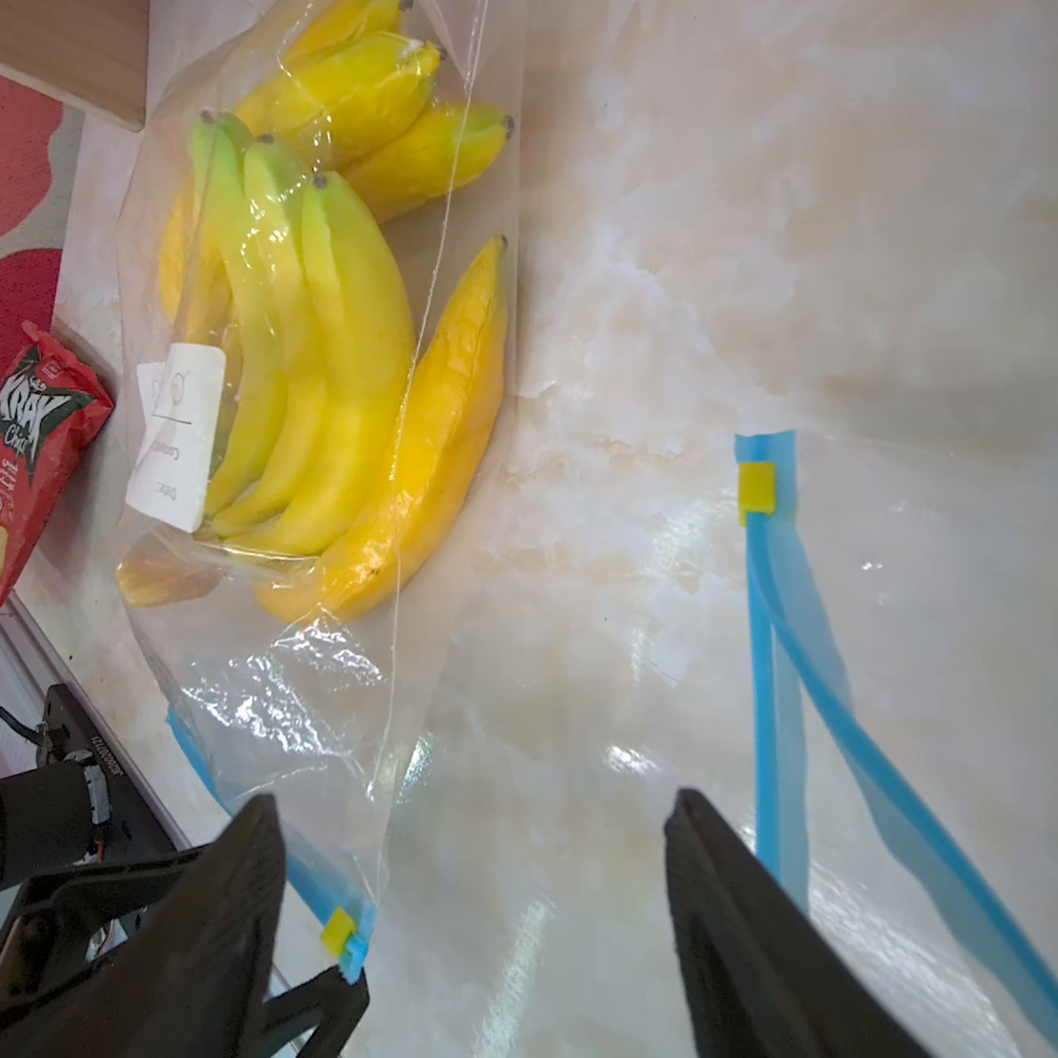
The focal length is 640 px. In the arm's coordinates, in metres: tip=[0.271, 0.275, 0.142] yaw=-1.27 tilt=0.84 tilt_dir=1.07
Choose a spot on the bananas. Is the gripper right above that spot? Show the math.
Bananas: at (339, 360)
Going straight down, the gripper lands at: (730, 681)
Error right in the image ≈ -0.103 m
Error up in the image ≈ 0.096 m
Image right, in the arm's axes = (cos(yaw), sin(yaw)) = (cos(-1.27), sin(-1.27)) = (0.296, -0.955)
Image up, in the arm's axes = (-sin(yaw), cos(yaw)) = (0.955, 0.296)
Move = error right × image right + error up × image up = -0.103 × (0.296, -0.955) + 0.096 × (0.955, 0.296) = (0.061, 0.127) m
Goal = tip + move = (0.271, 0.275) + (0.061, 0.127) = (0.332, 0.402) m
Distance to move = √(0.061² + 0.127²) = 0.141 m
Lined up (within 0.02 m)? 0.141 ≥ 0.02, so no
